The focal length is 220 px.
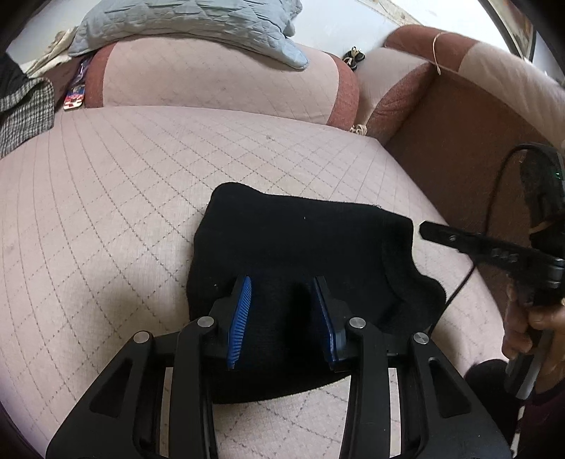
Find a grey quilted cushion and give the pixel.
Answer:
(190, 25)

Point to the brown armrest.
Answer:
(459,134)

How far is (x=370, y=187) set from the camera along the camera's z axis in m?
0.351

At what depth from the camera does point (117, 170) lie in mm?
213

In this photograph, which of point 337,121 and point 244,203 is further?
point 337,121

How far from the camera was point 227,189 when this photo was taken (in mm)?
174

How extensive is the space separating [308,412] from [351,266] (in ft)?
0.389

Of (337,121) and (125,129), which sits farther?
(337,121)

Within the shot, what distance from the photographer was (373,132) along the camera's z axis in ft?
1.909

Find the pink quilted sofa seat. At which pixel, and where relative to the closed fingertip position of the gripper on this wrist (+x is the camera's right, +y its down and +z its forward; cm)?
(105, 219), offset (-17.5, -4.8, 3.6)

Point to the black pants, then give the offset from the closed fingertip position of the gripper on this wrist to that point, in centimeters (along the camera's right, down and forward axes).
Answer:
(303, 254), offset (1.7, -1.8, 2.9)

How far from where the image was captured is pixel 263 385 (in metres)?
0.098

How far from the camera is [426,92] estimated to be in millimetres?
460

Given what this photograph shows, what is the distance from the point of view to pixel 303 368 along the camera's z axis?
0.342ft

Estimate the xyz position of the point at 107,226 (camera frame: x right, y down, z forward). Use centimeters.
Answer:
(-16.8, -0.6, 16.3)

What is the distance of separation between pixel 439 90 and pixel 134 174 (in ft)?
2.530

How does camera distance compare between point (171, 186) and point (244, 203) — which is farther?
point (171, 186)

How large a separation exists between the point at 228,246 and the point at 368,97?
24.95 inches

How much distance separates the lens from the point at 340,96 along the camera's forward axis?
0.489 m

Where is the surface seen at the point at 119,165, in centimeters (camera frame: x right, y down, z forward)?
(-21.0, -8.8, 21.9)

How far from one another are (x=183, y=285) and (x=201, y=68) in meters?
0.483
